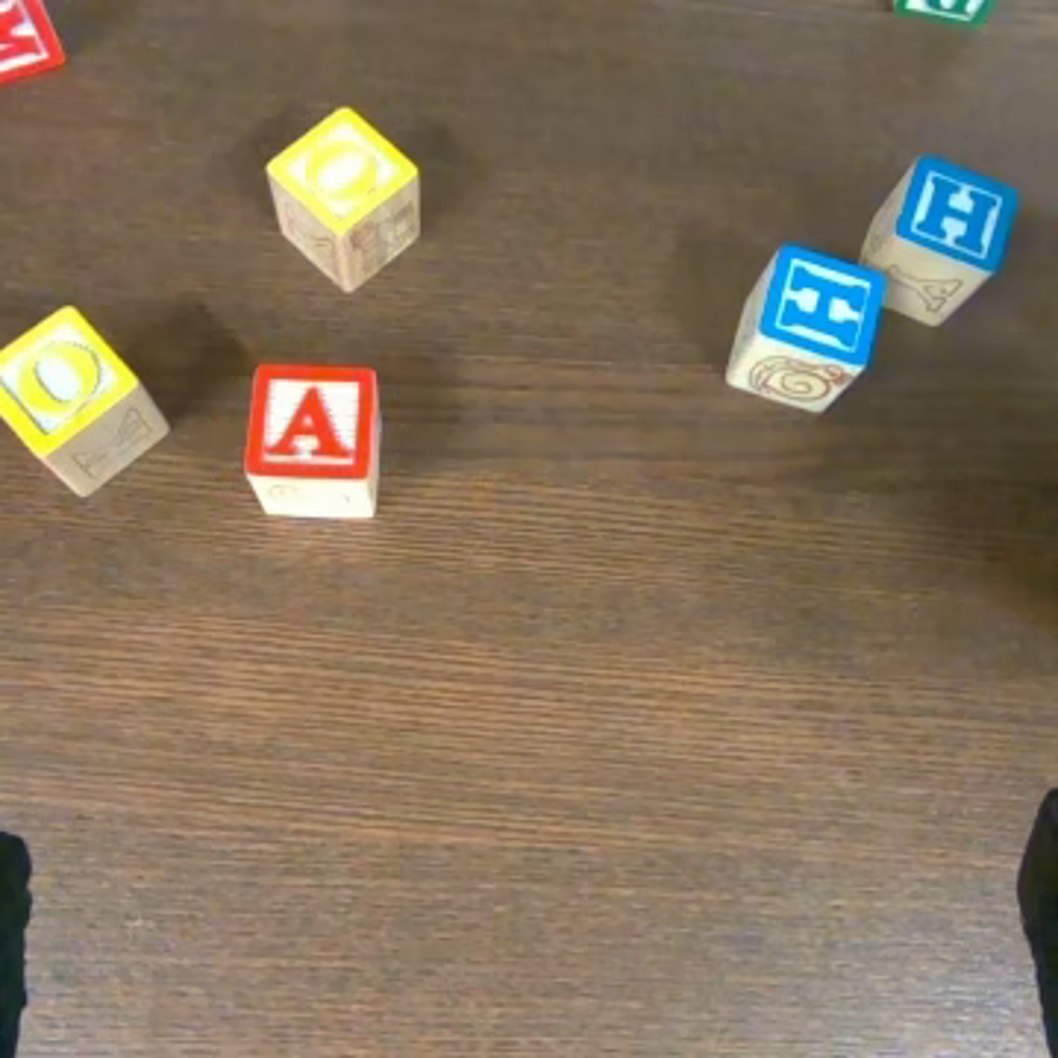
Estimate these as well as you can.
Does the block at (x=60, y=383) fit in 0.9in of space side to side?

No.

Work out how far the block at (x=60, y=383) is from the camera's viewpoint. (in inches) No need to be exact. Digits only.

9

